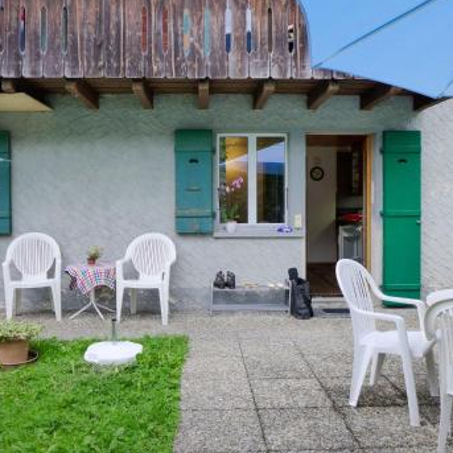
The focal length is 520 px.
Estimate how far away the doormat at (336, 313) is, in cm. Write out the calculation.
Edges: (320, 312), (349, 312)
Physical size ≈ 34.7 cm
Size in pixels = 349 - 320 = 29 px
Distance from the camera = focal length * physical size / size in pixels = 520 * 34.7 / 29 = 622.2 cm
